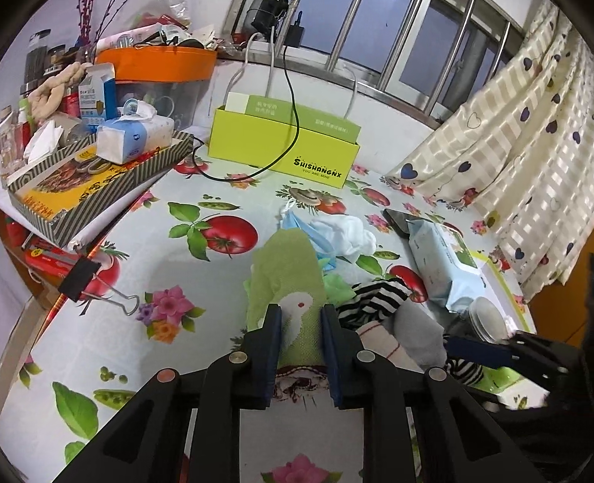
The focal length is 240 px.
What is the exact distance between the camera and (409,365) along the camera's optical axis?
0.146m

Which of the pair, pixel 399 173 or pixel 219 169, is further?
pixel 399 173

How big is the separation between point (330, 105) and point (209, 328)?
1.838 ft

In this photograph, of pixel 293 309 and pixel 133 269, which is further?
pixel 133 269

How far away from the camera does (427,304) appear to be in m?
0.277

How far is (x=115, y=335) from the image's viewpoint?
139 millimetres

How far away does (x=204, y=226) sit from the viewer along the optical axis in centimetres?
26.5

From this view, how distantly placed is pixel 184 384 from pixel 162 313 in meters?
0.131

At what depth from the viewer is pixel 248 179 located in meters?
0.381

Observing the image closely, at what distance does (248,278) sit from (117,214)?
210mm

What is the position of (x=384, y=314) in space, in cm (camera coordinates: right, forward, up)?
(7.8, 19.3, -6.4)

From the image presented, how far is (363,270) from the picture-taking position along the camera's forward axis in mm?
291

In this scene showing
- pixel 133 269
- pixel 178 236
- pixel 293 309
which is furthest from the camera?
pixel 178 236

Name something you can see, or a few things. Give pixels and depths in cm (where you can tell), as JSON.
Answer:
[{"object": "orange tub", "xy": [161, 62]}, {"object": "white bird", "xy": [292, 311], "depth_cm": 11.7}, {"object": "curtain", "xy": [531, 147]}]

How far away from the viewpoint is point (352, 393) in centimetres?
6.2

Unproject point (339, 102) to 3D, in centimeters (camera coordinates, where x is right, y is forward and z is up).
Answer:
(10.5, 51.5, 34.9)

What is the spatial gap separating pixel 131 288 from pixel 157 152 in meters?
0.272

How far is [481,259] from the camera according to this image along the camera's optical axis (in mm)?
403
